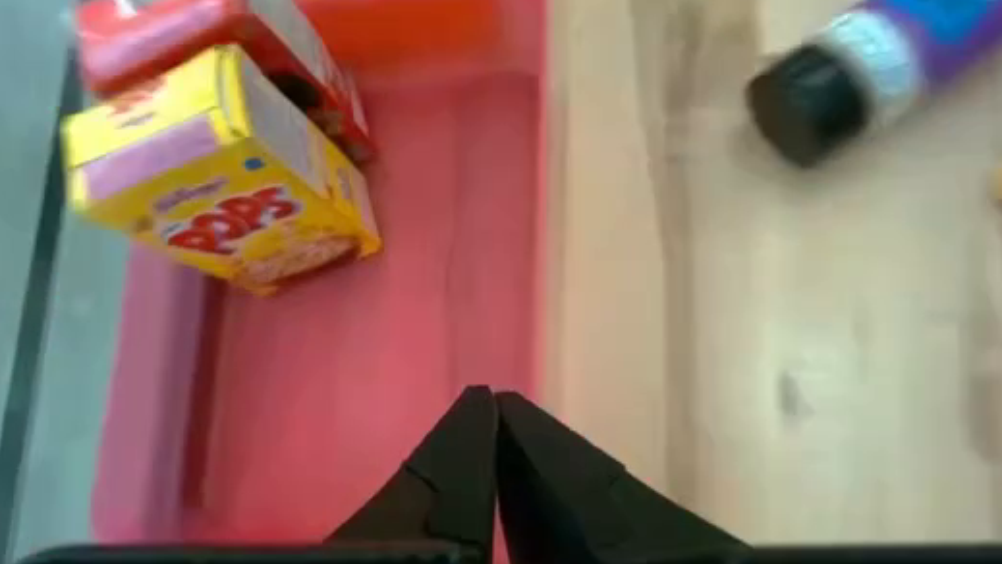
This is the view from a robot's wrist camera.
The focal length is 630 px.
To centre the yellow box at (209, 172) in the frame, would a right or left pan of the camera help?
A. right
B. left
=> B
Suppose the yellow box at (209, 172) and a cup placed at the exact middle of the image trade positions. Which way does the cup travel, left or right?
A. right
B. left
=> B
